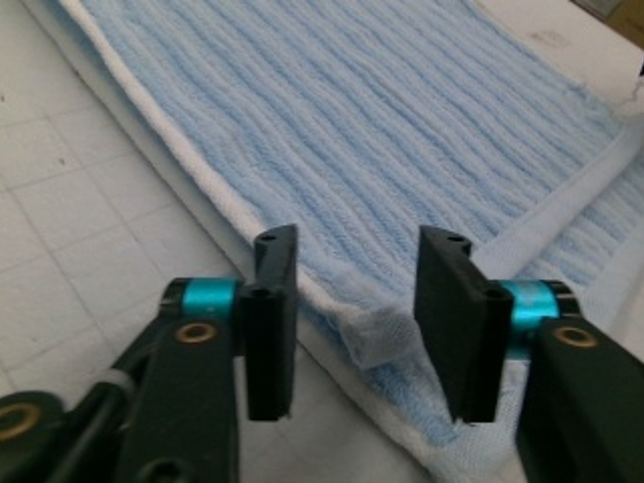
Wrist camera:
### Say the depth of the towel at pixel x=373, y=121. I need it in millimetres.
approx. 191 mm

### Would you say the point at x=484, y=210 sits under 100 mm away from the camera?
no

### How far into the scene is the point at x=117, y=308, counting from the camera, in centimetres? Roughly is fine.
approx. 11 cm

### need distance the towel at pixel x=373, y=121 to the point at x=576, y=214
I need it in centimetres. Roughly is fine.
approx. 10 cm

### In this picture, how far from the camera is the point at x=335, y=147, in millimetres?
approx. 173 mm

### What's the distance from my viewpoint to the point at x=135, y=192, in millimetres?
approx. 130 mm

